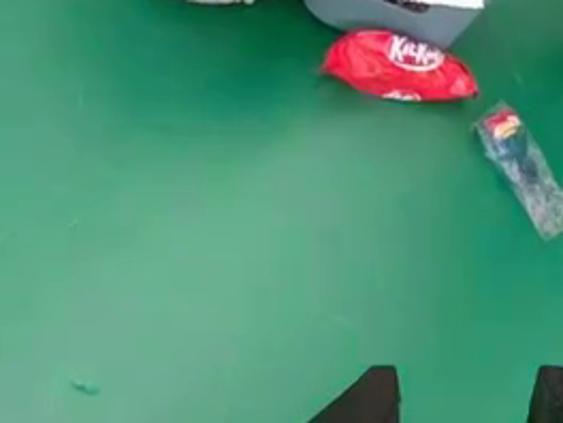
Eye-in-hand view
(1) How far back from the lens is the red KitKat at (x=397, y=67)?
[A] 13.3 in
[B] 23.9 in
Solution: A
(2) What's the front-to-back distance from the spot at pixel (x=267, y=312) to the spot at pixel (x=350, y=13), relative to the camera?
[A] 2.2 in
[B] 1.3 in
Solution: A
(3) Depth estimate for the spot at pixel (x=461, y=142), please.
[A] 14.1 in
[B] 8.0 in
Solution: A
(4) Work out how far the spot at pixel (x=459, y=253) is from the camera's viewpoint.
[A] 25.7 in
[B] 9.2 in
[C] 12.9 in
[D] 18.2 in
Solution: C
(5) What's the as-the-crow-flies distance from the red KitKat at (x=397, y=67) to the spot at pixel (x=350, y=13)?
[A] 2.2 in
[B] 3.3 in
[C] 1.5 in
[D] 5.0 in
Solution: C
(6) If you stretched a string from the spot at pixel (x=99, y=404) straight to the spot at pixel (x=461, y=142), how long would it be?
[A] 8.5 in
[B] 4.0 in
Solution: A
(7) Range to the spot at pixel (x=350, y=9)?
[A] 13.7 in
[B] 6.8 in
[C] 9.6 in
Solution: A
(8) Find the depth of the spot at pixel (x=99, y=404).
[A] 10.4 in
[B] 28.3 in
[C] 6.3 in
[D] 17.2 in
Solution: A
